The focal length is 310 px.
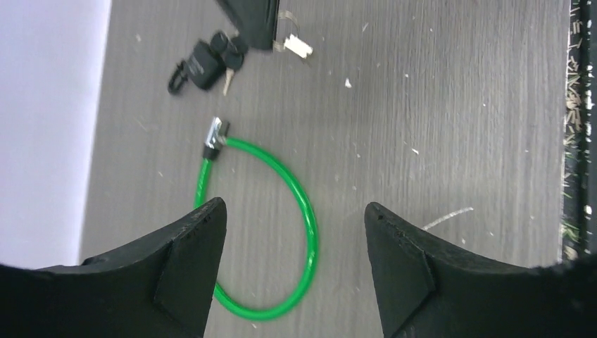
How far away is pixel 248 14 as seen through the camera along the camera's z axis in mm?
155

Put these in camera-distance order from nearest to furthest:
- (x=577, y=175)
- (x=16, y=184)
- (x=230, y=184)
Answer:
1. (x=577, y=175)
2. (x=230, y=184)
3. (x=16, y=184)

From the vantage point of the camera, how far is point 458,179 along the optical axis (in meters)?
0.279

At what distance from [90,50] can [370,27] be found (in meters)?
0.556

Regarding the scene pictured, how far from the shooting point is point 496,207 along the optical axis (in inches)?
10.34

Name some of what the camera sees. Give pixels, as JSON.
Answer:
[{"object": "white tag", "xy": [297, 46]}]

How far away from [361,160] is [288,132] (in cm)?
9.8

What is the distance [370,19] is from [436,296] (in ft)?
1.088

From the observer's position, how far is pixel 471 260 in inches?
2.99

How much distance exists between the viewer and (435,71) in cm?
29.7

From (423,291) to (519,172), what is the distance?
238mm

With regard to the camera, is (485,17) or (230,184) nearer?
(485,17)

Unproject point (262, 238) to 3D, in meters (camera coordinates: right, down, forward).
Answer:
(-0.043, 0.083, 0.374)

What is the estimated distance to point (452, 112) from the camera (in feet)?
0.940

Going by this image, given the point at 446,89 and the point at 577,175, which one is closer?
the point at 577,175

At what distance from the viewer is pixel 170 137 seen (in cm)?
47.3

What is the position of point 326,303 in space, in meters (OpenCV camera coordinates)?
(0.030, 0.144, 0.328)

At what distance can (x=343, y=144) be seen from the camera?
33.5 cm
